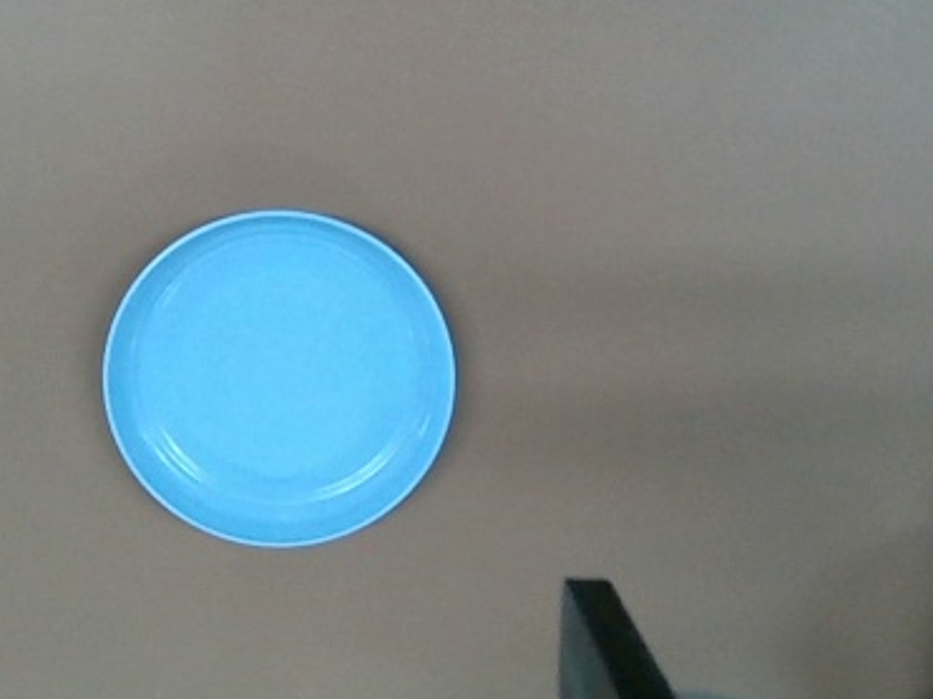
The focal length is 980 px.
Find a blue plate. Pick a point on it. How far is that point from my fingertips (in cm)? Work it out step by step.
Where the fingertips would meet: pixel (284, 602), depth: about 16.4 cm
Blue plate: pixel (277, 370), depth: about 56.8 cm
Forward = object depth - fingertip depth = 56.8 - 16.4 = 40.4 cm
Right of the fingertips: about -3.0 cm
Down from the fingertips: about 1.2 cm
Distance = sqrt(forward^2 + right^2 + down^2) = sqrt(40.4^2 + (-3.0)^2 + 1.2^2) = 40.5 cm
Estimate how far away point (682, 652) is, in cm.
60.7
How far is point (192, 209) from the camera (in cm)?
55.5
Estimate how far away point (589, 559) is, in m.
0.595
